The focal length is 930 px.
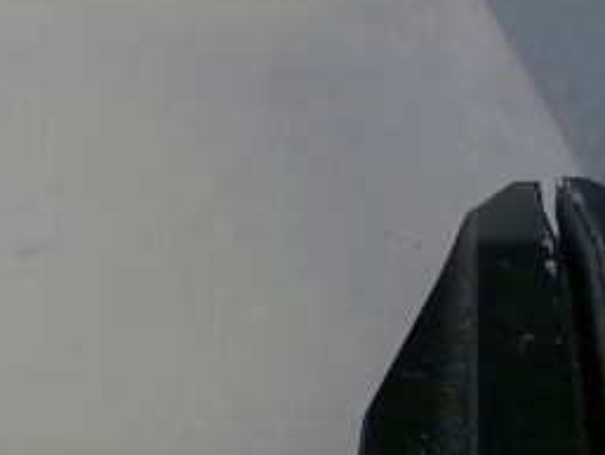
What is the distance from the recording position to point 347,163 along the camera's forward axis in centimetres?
11.0

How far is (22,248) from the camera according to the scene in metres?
0.11

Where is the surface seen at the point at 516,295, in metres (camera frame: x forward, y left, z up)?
(0.069, -0.016, -0.005)

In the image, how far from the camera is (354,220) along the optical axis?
0.356ft

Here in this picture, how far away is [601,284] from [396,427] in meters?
0.02

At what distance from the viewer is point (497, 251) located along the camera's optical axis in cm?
7.4

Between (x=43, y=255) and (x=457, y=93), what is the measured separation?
5.1cm

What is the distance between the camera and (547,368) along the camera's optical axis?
0.07 meters

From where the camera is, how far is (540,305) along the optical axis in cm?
6.9

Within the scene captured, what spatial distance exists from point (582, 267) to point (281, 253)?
41 millimetres

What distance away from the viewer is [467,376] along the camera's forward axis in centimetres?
6.5

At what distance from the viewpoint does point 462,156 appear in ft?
0.36

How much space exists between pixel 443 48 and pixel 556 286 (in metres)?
0.05

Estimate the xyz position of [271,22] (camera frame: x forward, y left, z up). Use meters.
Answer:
(0.115, 0.004, 0.025)

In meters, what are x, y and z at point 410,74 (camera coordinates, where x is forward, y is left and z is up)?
(0.113, -0.013, 0.019)

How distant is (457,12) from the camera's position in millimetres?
115

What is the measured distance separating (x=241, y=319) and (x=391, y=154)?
0.03 meters
